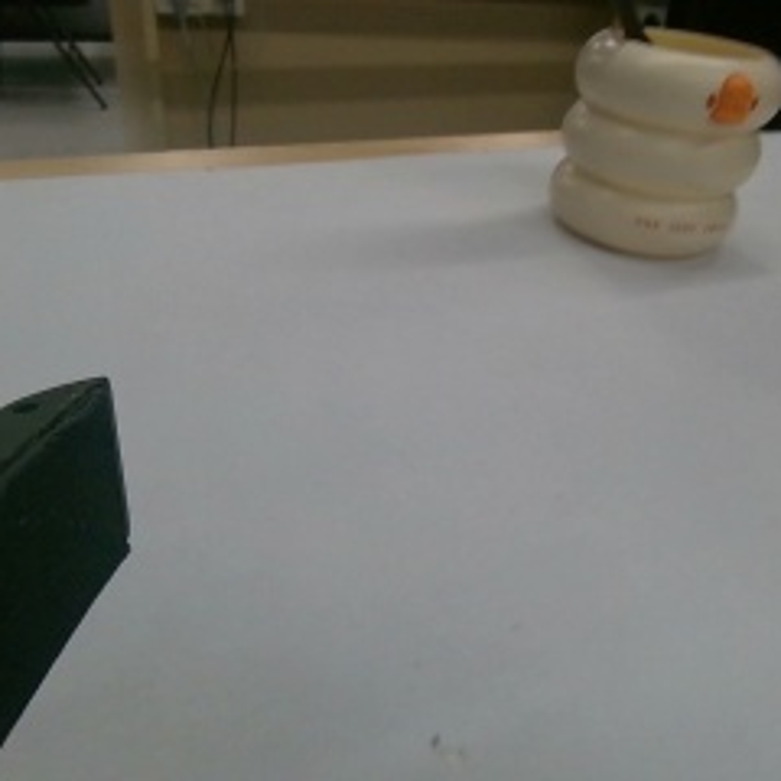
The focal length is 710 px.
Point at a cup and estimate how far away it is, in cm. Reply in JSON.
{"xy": [681, 92], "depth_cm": 32.6}
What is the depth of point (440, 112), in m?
1.751
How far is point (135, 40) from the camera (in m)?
1.644
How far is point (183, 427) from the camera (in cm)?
22.9
